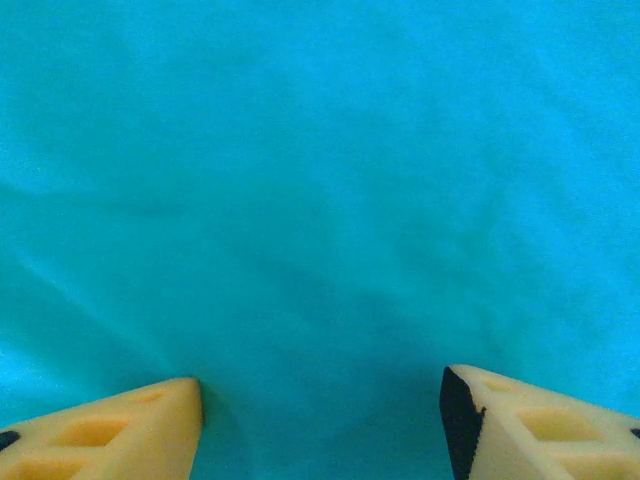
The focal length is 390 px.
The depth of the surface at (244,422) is 0.10 meters.
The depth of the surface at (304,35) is 0.09 meters.
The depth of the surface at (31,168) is 0.09 meters.
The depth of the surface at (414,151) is 0.09 meters.
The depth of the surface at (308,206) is 0.09 meters.
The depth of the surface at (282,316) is 0.09 meters.
